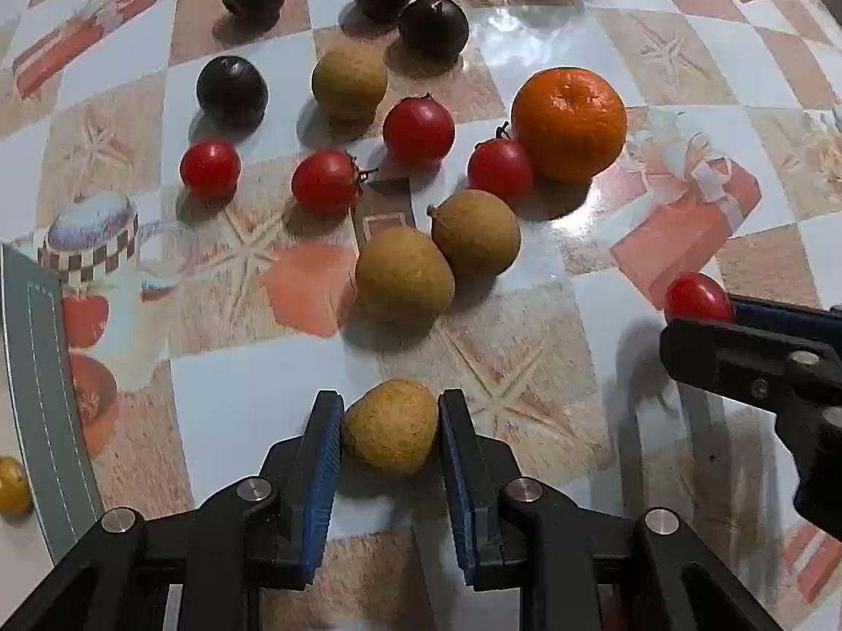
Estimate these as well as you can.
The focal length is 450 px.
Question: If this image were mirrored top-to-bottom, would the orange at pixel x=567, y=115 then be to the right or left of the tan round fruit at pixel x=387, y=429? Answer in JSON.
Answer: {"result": "right"}

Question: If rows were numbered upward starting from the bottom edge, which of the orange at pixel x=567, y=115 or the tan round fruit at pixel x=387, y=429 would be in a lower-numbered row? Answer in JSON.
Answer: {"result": "the tan round fruit"}

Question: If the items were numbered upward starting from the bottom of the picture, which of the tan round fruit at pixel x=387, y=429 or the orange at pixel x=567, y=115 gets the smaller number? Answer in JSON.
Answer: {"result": "the tan round fruit"}

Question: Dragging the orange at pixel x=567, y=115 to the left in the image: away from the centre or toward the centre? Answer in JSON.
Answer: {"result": "toward the centre"}

